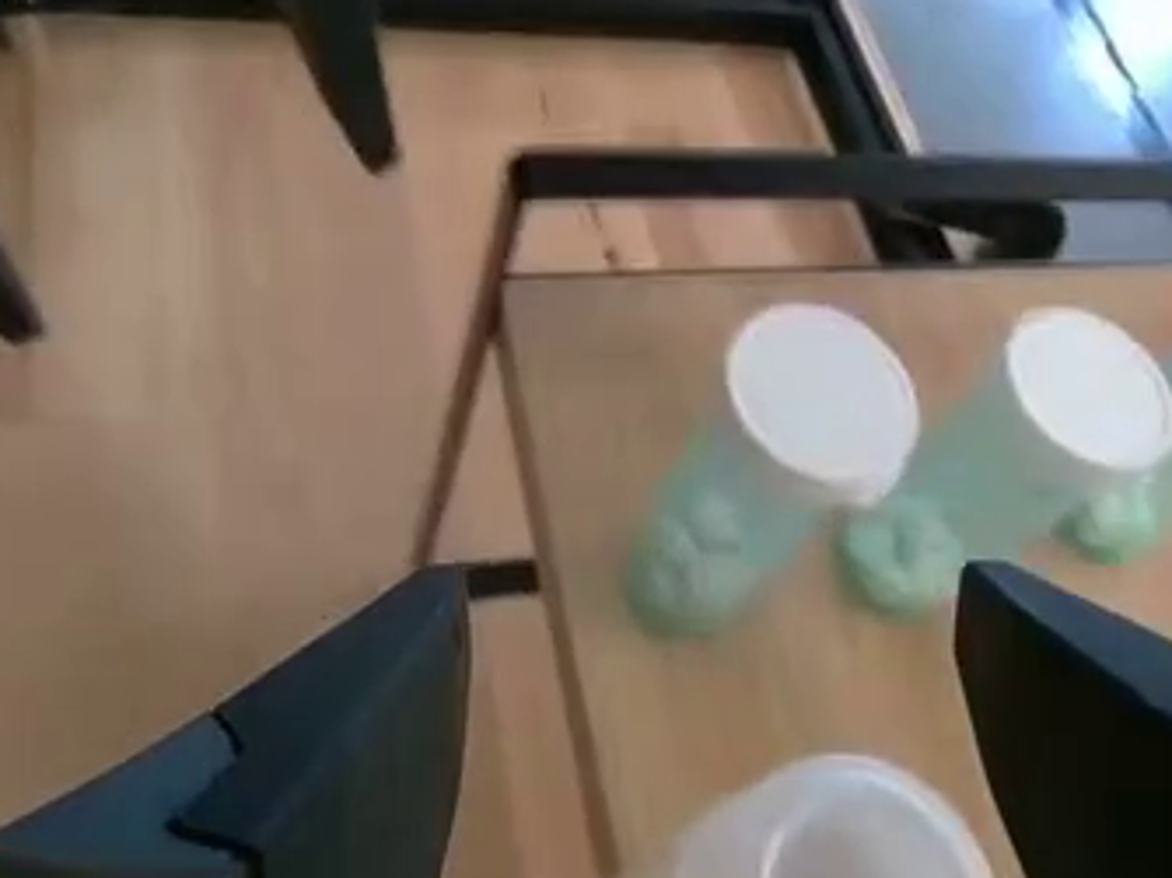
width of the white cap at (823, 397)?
About 27 millimeters, judging by the image.
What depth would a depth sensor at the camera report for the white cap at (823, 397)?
143 millimeters or so.
